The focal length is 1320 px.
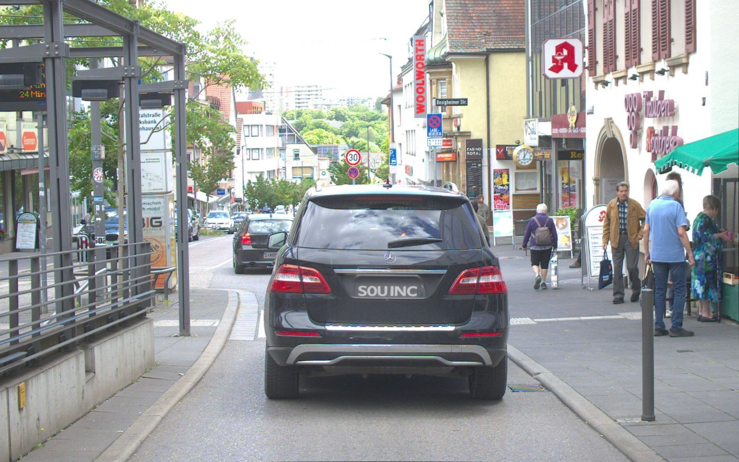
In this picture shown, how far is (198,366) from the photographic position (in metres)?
12.8

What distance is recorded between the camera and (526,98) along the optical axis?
52972 mm

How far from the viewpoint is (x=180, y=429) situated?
919cm

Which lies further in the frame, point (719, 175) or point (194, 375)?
point (719, 175)

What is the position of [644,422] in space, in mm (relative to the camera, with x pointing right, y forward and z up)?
(1970, 9346, -1377)

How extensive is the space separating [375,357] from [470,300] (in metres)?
0.81

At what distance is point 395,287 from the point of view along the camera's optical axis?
9.63m

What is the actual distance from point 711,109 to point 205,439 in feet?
36.4

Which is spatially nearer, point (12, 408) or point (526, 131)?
point (12, 408)

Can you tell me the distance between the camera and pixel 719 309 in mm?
16221

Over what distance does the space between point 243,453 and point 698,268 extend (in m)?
8.06

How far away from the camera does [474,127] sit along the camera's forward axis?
5299 centimetres

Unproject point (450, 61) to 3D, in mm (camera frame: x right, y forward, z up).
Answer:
(3558, 56180, 6986)

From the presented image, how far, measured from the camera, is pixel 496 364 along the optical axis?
9.57m

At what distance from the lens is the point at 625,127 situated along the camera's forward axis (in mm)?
23592

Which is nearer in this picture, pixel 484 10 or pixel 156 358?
pixel 156 358

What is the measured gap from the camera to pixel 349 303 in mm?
9648

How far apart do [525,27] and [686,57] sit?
34607 mm

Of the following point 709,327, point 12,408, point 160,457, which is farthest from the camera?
point 709,327

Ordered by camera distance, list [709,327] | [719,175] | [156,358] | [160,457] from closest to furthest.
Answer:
[160,457] → [156,358] → [709,327] → [719,175]

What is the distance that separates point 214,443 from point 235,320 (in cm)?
910

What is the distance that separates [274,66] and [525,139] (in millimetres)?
33614

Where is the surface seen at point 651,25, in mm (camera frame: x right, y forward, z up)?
(4606, 21343, 3230)
